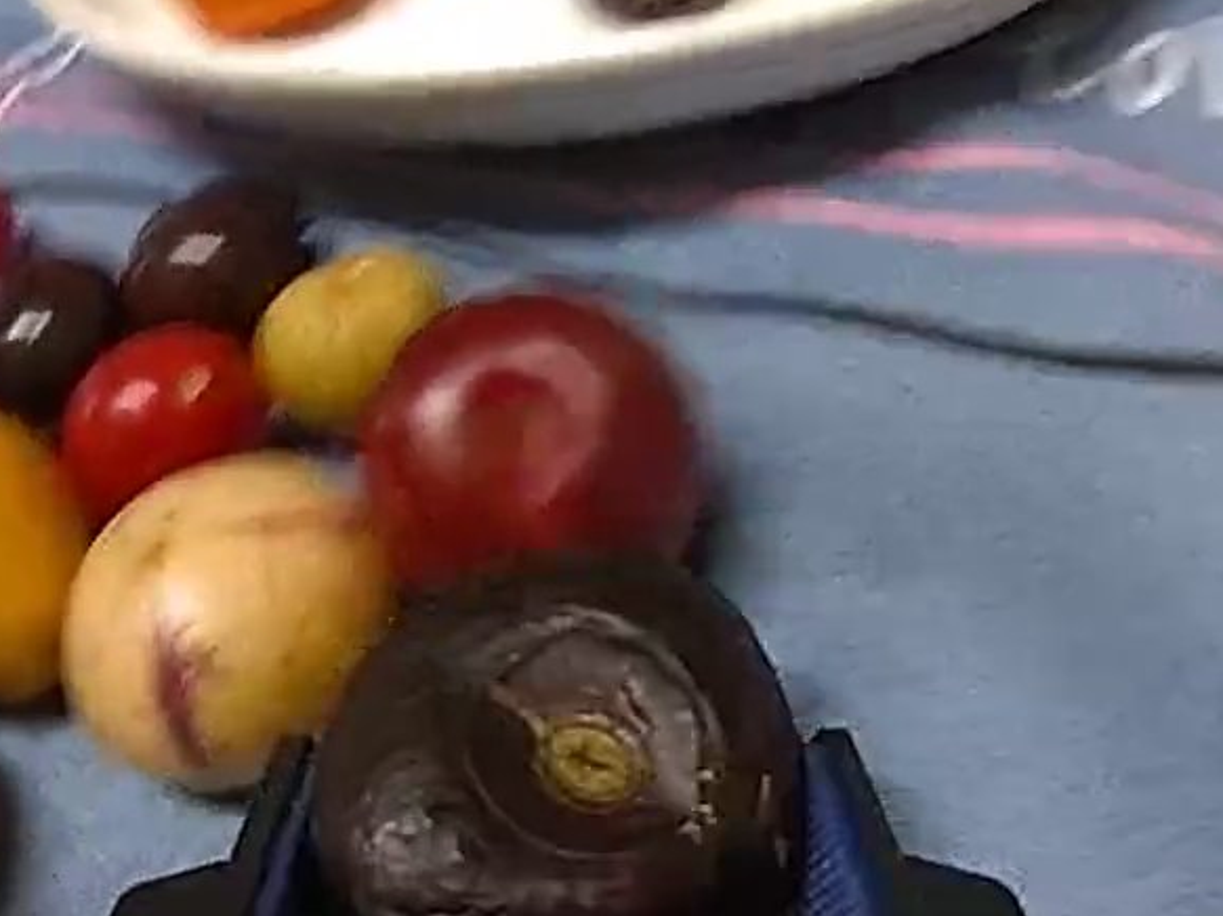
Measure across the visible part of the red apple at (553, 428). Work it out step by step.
Actual size ≈ 3.7 cm
Opposite edges: (357, 453), (691, 411)
Size in the image = √((691 - 357)² + (453 - 411)²) = 337 px
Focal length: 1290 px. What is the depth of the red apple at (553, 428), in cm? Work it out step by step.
Distance from the camera = focal length × actual size / size in the image = 1290 × 3.7 / 337 = 14.2 cm
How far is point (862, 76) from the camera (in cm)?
18.7
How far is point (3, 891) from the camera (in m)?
0.144
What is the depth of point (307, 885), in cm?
10.4
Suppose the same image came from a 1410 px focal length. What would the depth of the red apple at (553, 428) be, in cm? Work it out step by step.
Distance from the camera = focal length × actual size / size in the image = 1410 × 3.7 / 337 = 15.5 cm
